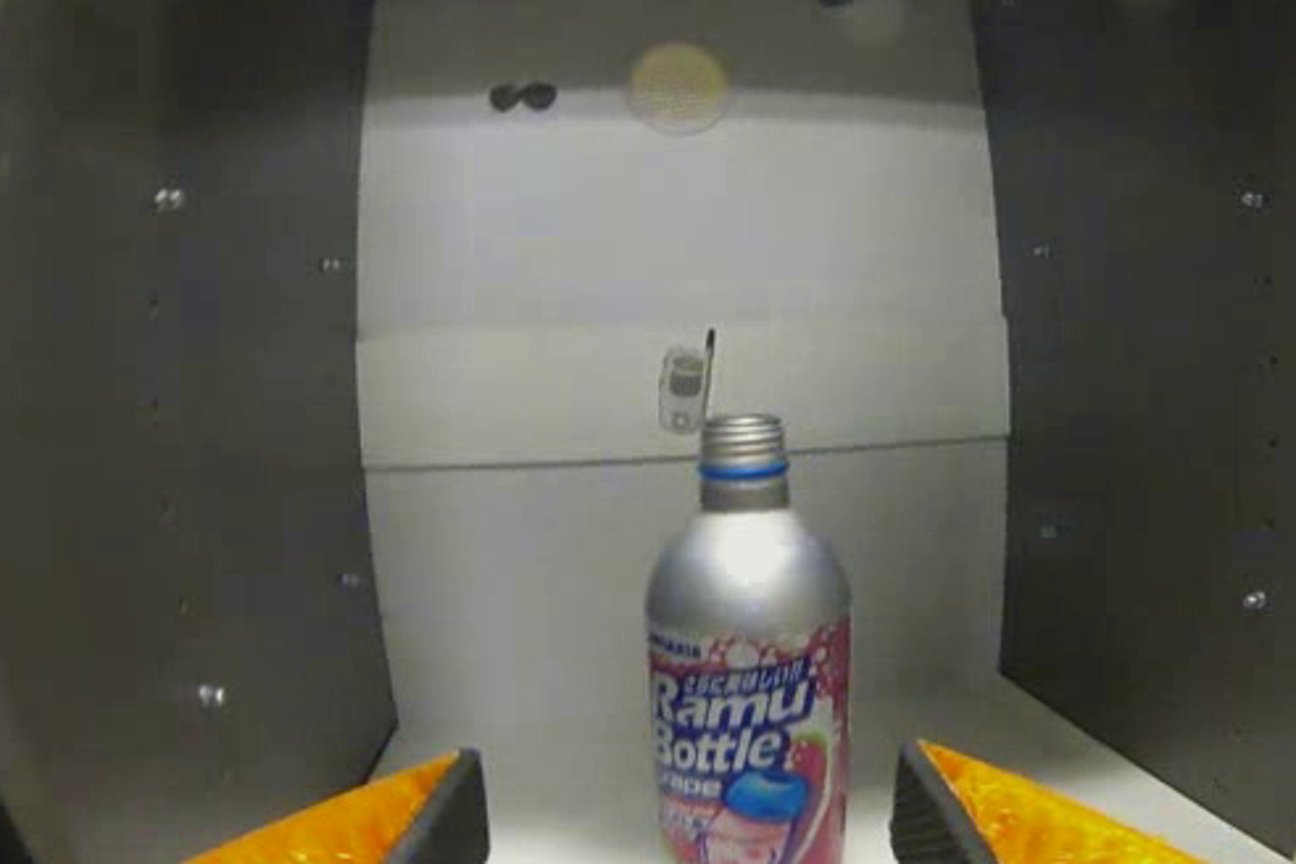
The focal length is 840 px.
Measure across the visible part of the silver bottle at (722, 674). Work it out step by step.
Real size ≈ 6.0 cm
Opposite edges: (649, 674), (852, 674)
Apparent size = 852 - 649 = 203 px
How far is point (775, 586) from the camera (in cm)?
23.1
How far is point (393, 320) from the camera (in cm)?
39.6
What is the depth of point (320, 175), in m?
0.334
